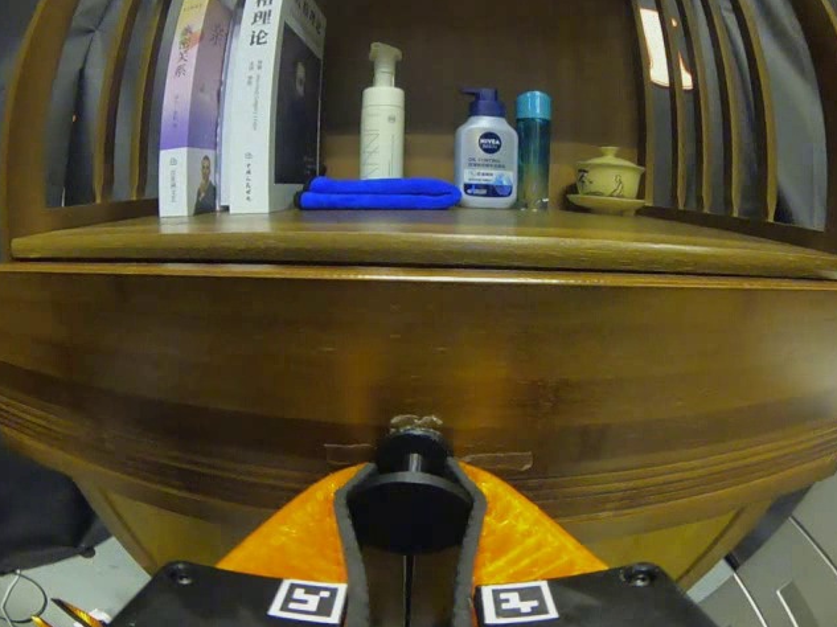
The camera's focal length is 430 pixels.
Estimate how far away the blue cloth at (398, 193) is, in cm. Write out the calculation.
True span ~ 13.1 cm
Edges: (302, 193), (459, 193)
Span in pixels = 459 - 302 = 157 px
Distance = focal length * true span / span in pixels = 430 * 13.1 / 157 = 35.9 cm
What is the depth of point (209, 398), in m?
0.164
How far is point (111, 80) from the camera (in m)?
0.242
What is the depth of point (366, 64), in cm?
45.4
